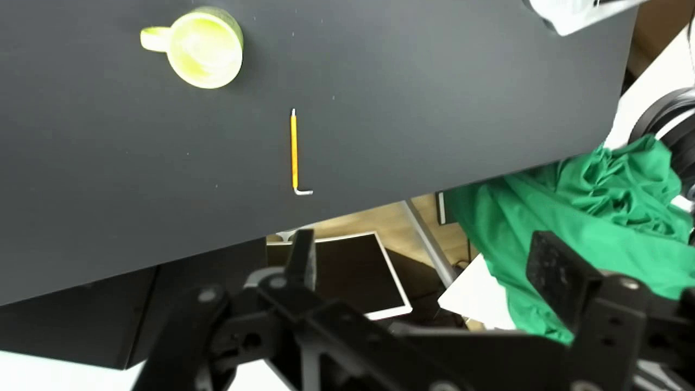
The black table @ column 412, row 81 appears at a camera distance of 0.649 meters.
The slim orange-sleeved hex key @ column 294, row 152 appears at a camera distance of 0.674 meters.
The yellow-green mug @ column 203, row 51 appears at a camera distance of 0.541 meters.
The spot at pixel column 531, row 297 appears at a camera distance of 0.846 meters.
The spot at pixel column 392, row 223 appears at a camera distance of 1.681 meters.
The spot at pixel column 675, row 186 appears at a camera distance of 0.757 meters.
